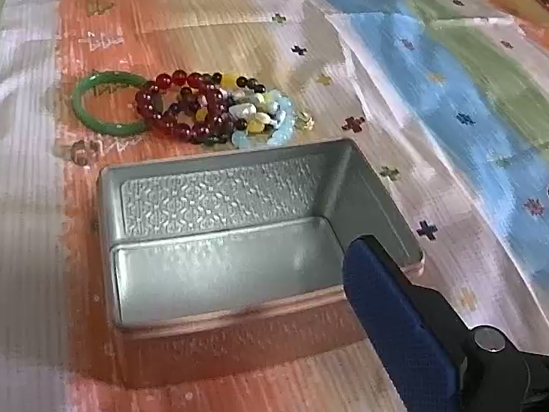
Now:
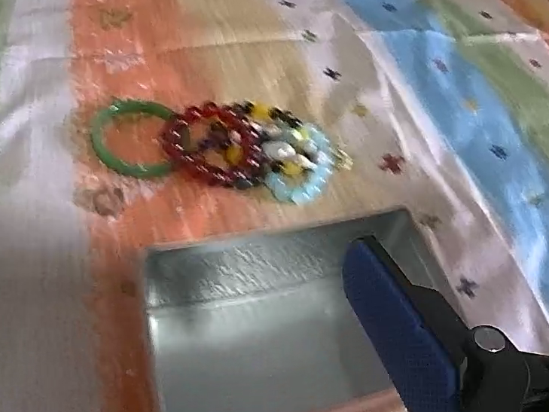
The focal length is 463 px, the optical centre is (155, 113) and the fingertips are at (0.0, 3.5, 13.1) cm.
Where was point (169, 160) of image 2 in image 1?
[142, 120]
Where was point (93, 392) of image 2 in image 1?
[60, 315]
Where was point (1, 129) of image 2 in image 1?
out of view
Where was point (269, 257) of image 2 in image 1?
[226, 190]
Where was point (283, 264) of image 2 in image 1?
[241, 199]
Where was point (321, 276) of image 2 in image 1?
[279, 214]
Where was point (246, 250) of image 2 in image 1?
[204, 179]
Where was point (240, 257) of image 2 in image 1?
[199, 187]
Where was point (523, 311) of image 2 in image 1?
[488, 257]
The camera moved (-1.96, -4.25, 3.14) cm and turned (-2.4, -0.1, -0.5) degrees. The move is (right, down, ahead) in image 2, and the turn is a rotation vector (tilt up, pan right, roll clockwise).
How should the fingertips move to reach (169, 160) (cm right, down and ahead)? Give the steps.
Same point in image 1: (142, 120)
Lens distortion: small
Corrected for the turn = (142, 120) rotated by (2.4, 0.1, 0.5) degrees = (143, 100)
Disparity in y = 100 - 160 = -60 px
Pixels from centre = 100 - 113 = -13 px
Depth = (focal length · move down - pixels from centre · move ahead) / disparity = (463 · (-4.25) - (-13) · 3.14) / (-60) = (-1967.75 - (-40.82)) / (-60) = -1926.93 / (-60) = 32.1 cm
Right of the camera = (x - centre x) · depth / focal length = (169 - 155) · 32.1 / 463 = 1.0 cm
Down from the camera = (y - centre y) · depth / focal length = (160 - 113) · 32.1 / 463 = 3.3 cm
Offset = (right, down, depth) - fingertips = (1.0, 3.3, 32.1) - (0.0, 3.5, 13.1) = (1.0, -0.2, 19.0) cm
Is that point where the fingertips would close? no
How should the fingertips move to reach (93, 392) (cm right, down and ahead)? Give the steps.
Same point in image 1: (60, 315)
Lens distortion: too large to triangulate
Depth ≈ 20.1 cm
Right of the camera ≈ -3.1 cm
Down from the camera ≈ 14.1 cm
Offset = (right, down, depth) - fingertips = (-3.1, 14.1, 20.1) - (0.0, 3.5, 13.1) = (-3.1, 10.6, 7.0) cm
Is that point where the fingertips would close? no
